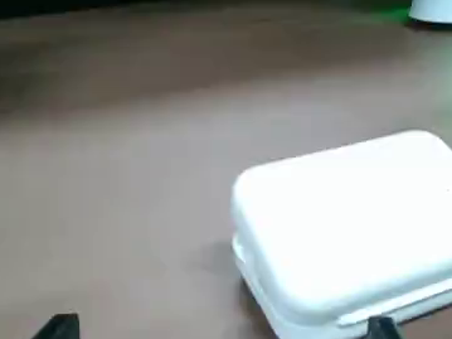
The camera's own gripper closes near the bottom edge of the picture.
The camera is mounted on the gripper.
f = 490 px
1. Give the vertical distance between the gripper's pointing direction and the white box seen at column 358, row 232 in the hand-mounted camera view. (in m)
0.020 m up
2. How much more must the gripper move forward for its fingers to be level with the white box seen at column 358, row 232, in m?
0.035 m
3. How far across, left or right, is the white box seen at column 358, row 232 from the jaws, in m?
0.048 m to the right
